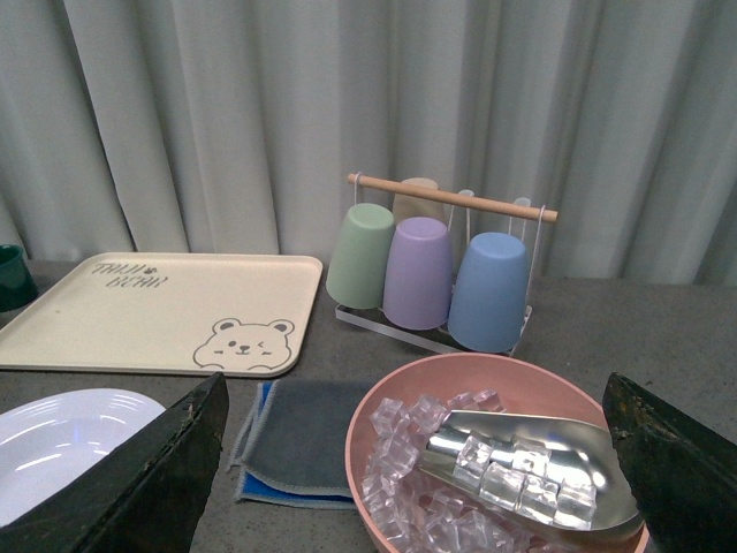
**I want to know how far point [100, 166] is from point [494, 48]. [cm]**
Close to 57 cm.

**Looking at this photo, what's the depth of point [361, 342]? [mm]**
Roughly 570 mm.

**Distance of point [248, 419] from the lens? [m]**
Depth: 0.45 m.

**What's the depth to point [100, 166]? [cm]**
Looks like 66 cm.

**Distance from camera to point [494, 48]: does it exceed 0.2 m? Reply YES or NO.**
YES.

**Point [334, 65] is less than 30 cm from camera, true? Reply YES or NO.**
NO.

